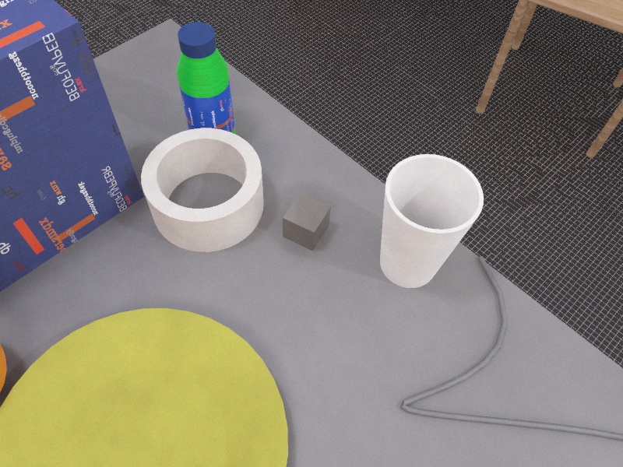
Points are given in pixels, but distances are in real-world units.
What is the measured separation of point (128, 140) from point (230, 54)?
5.090 feet

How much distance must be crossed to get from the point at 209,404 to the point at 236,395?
21mm

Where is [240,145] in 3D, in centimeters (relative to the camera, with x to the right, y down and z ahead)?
(-6.3, -7.7, 48.8)

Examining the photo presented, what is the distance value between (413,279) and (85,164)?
0.909 ft

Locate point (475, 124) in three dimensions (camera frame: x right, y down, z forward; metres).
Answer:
(0.547, -0.363, 1.851)

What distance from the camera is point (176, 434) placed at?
0.40m

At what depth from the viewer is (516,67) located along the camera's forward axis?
2.01 metres

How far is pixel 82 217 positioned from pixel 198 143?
4.61 inches

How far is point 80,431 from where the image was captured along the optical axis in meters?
0.40

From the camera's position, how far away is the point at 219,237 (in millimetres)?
470

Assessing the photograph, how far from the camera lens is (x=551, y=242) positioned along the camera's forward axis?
161.0 cm

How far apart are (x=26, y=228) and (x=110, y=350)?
0.12 m

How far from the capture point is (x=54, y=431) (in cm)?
39.4

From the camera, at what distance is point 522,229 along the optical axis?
1631 millimetres

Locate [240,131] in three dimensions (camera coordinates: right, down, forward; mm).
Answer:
(-72, -104, 562)

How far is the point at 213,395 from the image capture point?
41.3 cm

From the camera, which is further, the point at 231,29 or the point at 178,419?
the point at 231,29

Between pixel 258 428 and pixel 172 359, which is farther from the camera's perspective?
pixel 172 359

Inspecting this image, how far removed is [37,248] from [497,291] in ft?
1.26

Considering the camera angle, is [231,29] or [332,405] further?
[231,29]

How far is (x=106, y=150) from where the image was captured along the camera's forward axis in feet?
1.45
